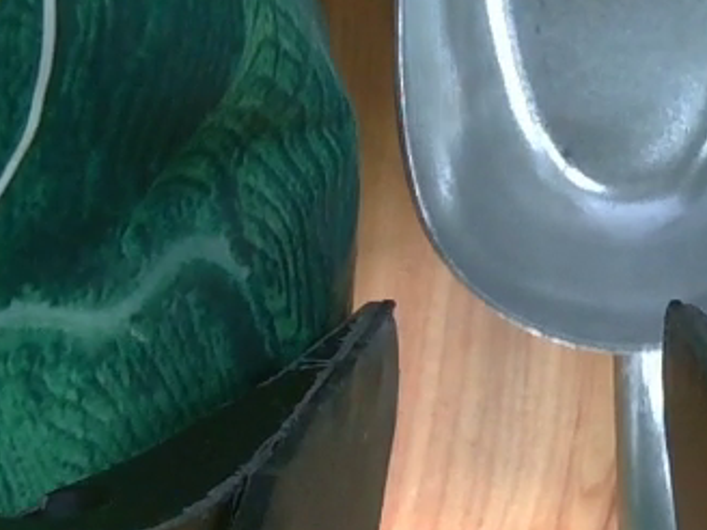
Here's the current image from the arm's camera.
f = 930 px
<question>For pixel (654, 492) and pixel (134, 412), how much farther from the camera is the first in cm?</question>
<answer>8.4cm</answer>
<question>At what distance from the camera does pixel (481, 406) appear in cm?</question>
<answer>22.1cm</answer>
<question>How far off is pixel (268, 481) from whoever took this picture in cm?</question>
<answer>8.2cm</answer>
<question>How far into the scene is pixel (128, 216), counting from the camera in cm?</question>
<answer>11.6cm</answer>
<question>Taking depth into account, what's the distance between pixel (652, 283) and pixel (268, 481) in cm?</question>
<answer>11.5cm</answer>
